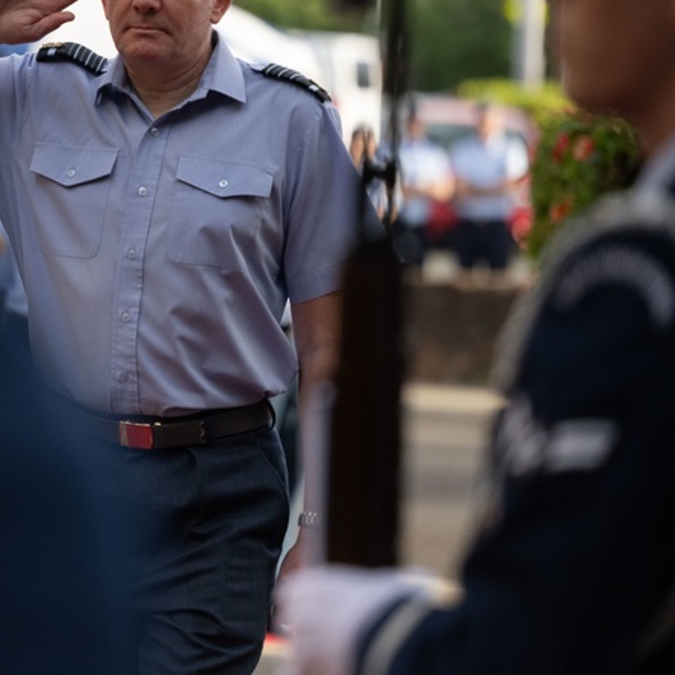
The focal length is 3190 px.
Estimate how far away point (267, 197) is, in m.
4.71
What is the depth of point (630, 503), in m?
2.75
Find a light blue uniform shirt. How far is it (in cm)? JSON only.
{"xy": [156, 223], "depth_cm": 470.5}
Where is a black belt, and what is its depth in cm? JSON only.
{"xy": [179, 427], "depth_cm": 465.2}
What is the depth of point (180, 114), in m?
4.82
